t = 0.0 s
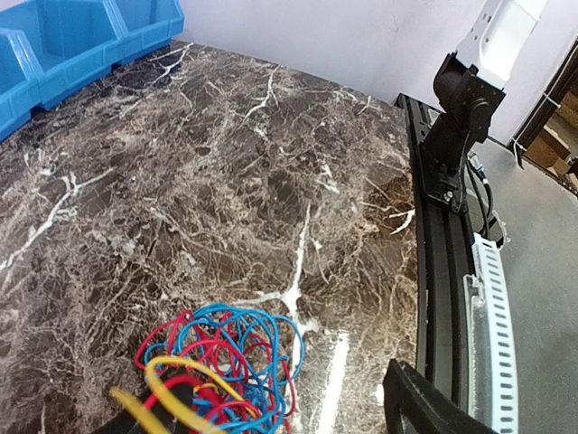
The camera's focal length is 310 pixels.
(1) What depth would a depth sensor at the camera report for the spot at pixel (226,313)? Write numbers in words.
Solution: two hundred eight millimetres
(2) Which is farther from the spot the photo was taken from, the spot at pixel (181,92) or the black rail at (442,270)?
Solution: the spot at pixel (181,92)
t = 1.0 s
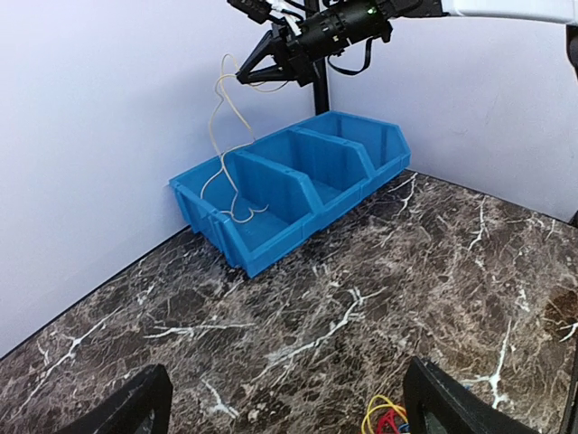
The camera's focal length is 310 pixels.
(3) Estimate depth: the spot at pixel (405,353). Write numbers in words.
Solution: three hundred thirty-nine millimetres
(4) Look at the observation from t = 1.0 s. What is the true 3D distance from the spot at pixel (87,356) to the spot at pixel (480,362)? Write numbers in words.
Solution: five hundred fifty-two millimetres
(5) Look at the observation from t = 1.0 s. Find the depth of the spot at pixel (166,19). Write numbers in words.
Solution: four hundred fifty-eight millimetres
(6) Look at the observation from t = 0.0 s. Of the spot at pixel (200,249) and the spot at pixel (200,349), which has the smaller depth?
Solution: the spot at pixel (200,349)
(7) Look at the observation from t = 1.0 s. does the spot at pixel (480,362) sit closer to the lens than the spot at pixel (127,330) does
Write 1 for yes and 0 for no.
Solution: 1
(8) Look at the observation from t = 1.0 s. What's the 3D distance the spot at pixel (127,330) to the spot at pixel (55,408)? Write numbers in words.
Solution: one hundred seventy-four millimetres
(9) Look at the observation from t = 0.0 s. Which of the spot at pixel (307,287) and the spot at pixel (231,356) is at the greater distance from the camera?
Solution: the spot at pixel (307,287)
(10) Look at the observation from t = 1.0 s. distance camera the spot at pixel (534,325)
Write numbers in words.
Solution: three hundred fifteen millimetres
